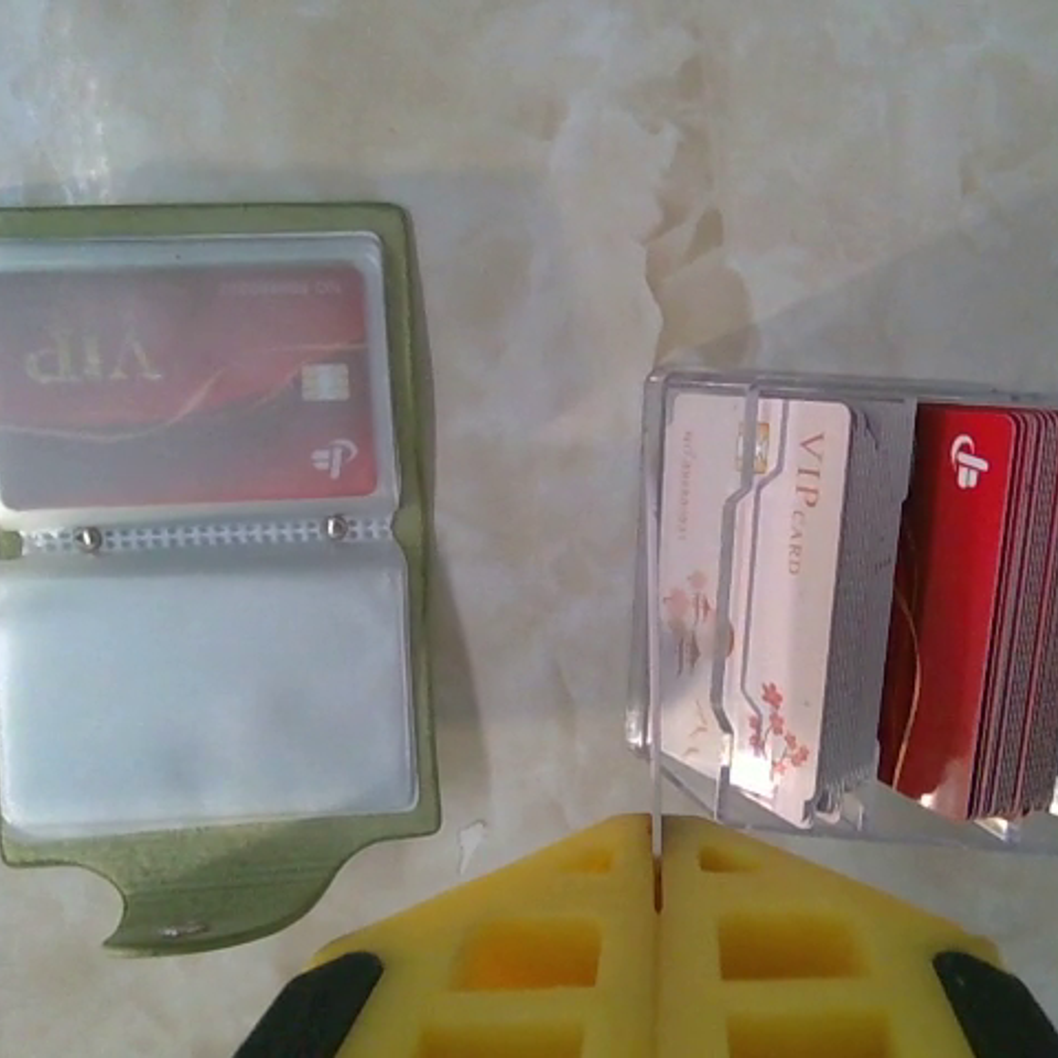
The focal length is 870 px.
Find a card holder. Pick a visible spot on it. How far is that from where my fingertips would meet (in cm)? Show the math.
Where the fingertips would meet: at (652, 865), depth ~ 9.3 cm
Card holder: at (192, 424), depth ~ 20.3 cm
Ahead = object depth - fingertip depth = 20.3 - 9.3 = 11.0 cm
Right of the fingertips ~ -10.7 cm
Down from the fingertips ~ -6.2 cm
Straight-line distance = sqrt(ahead**2 + right**2 + down**2) = sqrt(11.0**2 + (-10.7)**2 + (-6.2)**2) = 16.6 cm
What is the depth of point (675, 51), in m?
0.211
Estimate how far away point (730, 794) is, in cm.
20.6
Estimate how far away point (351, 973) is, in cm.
6.1
